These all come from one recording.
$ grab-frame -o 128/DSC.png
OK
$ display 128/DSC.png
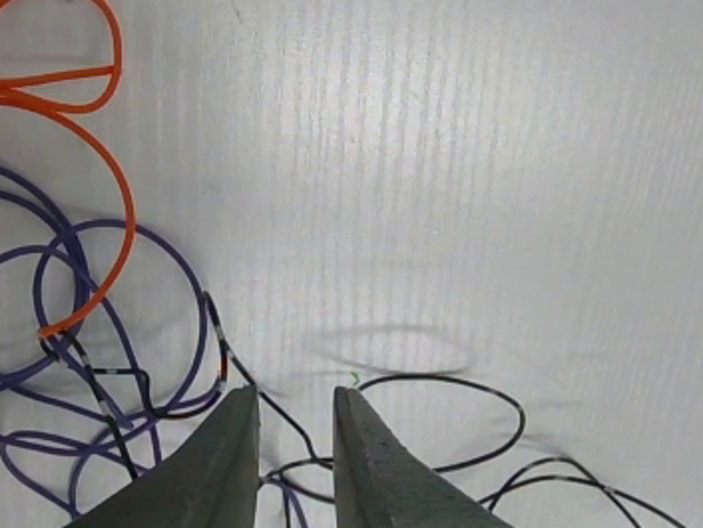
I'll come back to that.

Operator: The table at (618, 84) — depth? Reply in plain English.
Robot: Roughly 22 cm.
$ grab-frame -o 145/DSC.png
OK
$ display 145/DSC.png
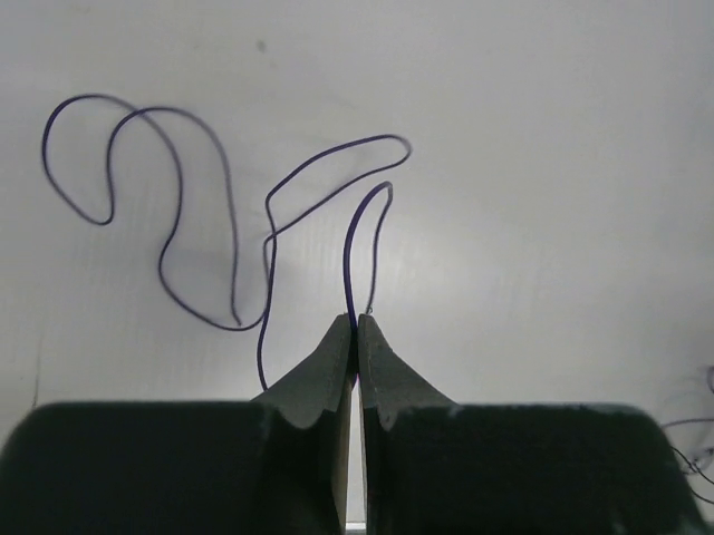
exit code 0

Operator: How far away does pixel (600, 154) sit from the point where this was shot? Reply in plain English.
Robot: I'd say 29 cm.
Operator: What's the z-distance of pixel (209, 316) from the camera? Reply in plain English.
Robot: Roughly 25 cm from the viewpoint.
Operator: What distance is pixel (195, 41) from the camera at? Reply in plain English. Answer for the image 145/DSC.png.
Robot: It's about 23 cm away.
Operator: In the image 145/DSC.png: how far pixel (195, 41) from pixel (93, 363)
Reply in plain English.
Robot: I'd say 19 cm.
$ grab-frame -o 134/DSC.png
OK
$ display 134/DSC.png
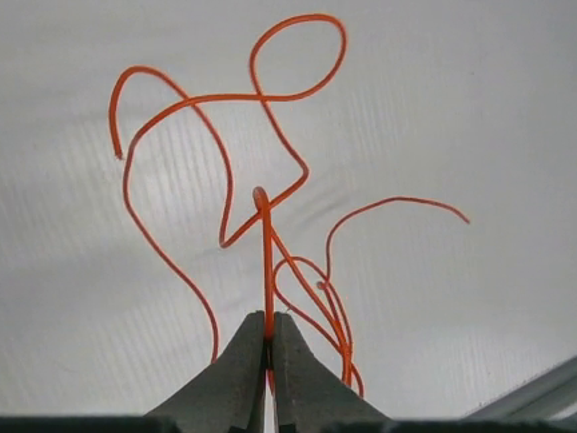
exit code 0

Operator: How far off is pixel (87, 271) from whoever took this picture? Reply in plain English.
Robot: Looks like 23 cm.
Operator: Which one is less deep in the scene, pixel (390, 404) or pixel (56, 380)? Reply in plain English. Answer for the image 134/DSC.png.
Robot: Pixel (56, 380), I think.
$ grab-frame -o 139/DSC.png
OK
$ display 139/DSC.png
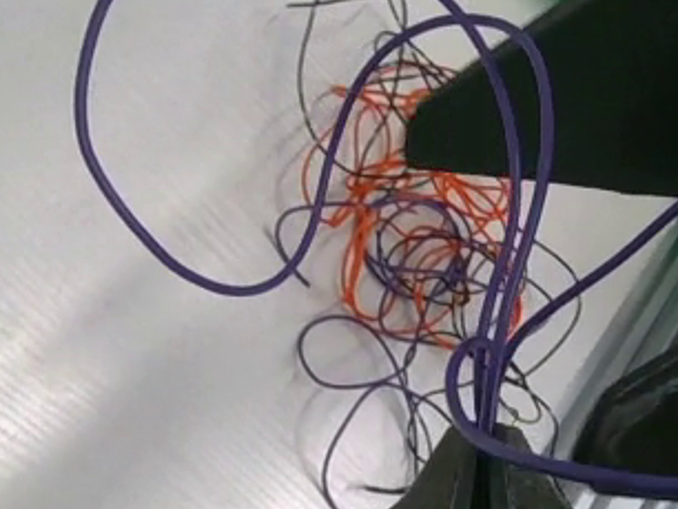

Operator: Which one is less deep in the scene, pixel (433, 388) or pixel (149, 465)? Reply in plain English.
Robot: Pixel (149, 465) is the nearer one.
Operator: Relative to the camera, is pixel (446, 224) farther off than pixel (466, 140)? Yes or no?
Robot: Yes.
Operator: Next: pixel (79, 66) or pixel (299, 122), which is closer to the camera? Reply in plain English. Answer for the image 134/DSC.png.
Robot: Pixel (79, 66) is closer to the camera.
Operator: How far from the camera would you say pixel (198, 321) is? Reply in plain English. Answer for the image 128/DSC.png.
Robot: Close to 21 cm.
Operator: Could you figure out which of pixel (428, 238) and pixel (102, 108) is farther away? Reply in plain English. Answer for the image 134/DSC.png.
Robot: I think pixel (428, 238).
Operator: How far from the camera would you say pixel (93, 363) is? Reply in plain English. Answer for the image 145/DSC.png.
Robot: I'd estimate 24 cm.
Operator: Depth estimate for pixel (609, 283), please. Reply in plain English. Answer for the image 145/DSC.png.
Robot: Around 30 cm.
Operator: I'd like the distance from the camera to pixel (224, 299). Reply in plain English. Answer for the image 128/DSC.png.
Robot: The depth is 21 cm.
